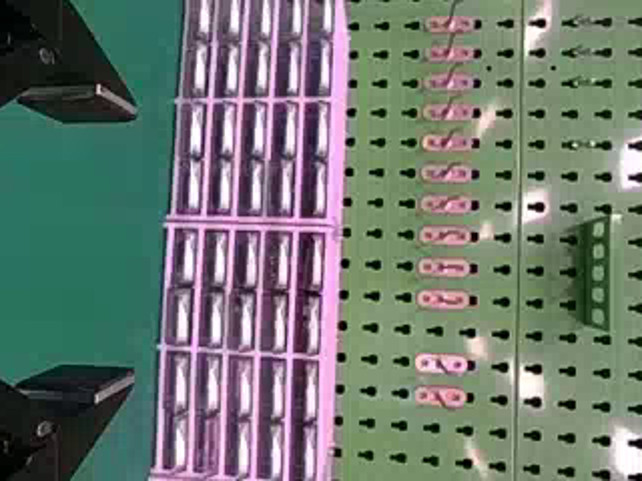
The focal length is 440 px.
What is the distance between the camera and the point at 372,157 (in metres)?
0.707

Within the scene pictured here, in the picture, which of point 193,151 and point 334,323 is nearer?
point 193,151

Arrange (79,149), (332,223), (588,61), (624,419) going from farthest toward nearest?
(588,61) → (624,419) → (332,223) → (79,149)

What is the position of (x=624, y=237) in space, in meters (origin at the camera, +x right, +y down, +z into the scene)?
(0.464, -0.005, 0.646)

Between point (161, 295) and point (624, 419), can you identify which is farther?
point (624, 419)

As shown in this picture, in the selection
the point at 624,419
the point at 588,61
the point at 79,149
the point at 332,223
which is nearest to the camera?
the point at 79,149

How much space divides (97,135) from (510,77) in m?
0.605

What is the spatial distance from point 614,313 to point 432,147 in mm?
355

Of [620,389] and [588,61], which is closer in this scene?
[620,389]

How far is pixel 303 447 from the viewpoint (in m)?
0.535

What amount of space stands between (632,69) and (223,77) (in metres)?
0.625

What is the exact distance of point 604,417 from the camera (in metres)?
0.629

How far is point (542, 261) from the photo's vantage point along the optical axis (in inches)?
25.93

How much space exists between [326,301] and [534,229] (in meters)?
0.354

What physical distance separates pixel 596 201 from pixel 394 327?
369 mm

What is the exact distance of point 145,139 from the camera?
0.529 m

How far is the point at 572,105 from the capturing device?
2.201ft

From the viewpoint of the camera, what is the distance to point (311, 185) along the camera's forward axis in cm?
56.5

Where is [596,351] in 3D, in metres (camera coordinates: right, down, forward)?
(0.416, 0.168, 0.638)

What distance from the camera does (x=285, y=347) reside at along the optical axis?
544 millimetres

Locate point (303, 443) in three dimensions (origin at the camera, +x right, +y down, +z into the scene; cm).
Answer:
(-2.1, 25.4, 53.6)

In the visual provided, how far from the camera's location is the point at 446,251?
679 millimetres

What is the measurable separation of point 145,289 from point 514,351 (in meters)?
0.538
